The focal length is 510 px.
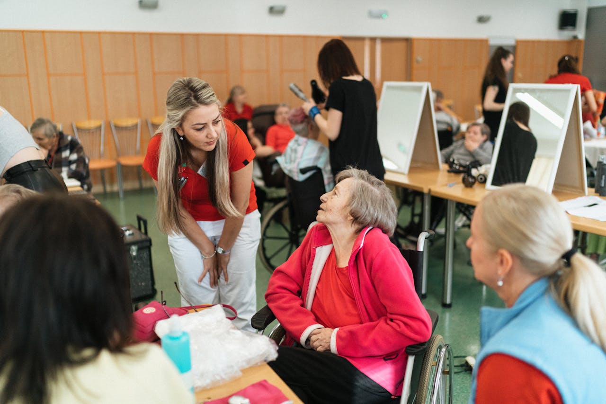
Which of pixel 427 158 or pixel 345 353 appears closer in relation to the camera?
pixel 345 353

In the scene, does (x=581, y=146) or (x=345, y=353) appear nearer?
(x=345, y=353)

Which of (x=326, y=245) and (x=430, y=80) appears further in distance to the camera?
(x=430, y=80)

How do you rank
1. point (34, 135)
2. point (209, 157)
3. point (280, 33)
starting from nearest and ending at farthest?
point (209, 157) < point (34, 135) < point (280, 33)

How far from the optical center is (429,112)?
3.90 metres

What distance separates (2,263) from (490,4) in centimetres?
1117

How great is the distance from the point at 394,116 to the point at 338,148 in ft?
3.52

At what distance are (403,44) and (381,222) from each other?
8271 millimetres

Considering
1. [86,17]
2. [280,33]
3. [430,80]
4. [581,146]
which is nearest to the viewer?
[581,146]

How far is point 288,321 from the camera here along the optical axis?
73.2 inches

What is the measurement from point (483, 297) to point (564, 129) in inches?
47.1

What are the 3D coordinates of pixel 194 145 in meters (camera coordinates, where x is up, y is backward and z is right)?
(0.23, -2.04, -0.43)

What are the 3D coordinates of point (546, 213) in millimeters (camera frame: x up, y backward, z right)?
(-25, -1110, 528)

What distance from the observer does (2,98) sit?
6.38 meters

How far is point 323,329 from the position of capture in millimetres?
1802

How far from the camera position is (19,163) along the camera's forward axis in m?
2.16

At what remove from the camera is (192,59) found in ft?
24.7

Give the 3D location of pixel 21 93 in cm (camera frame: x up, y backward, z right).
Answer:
(138, -651, -358)

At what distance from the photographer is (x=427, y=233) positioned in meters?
2.12

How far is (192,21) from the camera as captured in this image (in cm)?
742

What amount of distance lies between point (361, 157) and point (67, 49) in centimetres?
514

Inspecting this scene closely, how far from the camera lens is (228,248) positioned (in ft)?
7.44

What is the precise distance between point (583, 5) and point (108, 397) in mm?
13256
